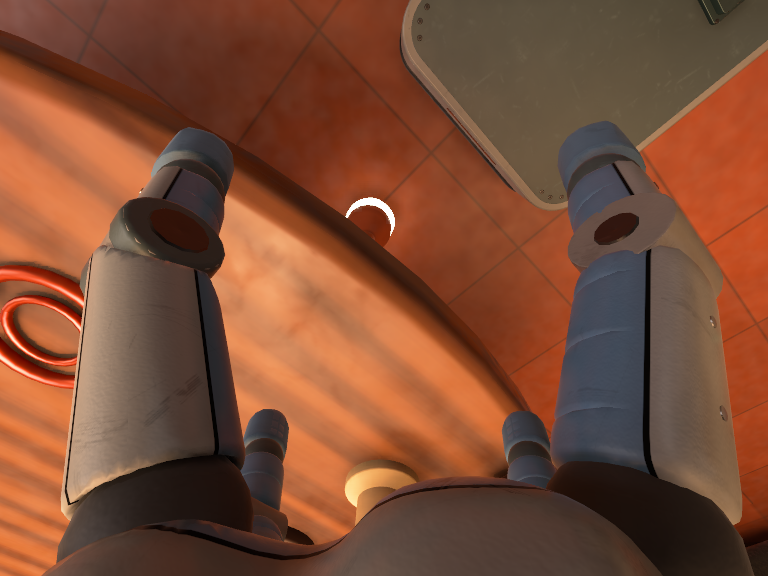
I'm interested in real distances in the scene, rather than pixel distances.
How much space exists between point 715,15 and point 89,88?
2.629 feet

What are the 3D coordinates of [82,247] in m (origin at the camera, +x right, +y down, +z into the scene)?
(-0.182, -0.024, 0.214)

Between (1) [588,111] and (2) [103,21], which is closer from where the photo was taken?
(1) [588,111]

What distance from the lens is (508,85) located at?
59.0cm

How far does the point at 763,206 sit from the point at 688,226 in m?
1.27

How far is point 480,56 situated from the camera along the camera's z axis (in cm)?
57.2

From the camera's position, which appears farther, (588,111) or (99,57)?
(99,57)

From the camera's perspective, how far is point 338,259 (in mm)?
215

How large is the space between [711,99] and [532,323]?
26.78 inches

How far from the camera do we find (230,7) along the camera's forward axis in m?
0.75

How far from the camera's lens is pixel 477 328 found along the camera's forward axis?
1.12 m

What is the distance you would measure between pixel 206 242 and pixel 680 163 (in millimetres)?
1148

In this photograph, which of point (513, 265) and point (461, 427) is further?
point (513, 265)

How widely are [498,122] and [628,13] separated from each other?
23.1cm

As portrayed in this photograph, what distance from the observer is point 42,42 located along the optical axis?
0.79 meters

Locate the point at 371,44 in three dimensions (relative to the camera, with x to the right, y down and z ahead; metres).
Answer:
(-0.027, -0.534, 0.776)

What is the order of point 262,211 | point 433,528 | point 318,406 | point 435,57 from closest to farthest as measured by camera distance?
1. point 433,528
2. point 262,211
3. point 318,406
4. point 435,57

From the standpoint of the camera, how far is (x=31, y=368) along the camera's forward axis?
0.833 feet

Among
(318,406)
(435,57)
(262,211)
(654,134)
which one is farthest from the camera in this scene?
(654,134)

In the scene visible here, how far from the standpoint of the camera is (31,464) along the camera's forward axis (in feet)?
1.03

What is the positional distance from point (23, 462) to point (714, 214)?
138.5cm

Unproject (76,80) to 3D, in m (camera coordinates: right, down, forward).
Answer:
(-0.159, -0.107, 0.183)

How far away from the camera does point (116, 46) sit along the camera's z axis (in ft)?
2.59
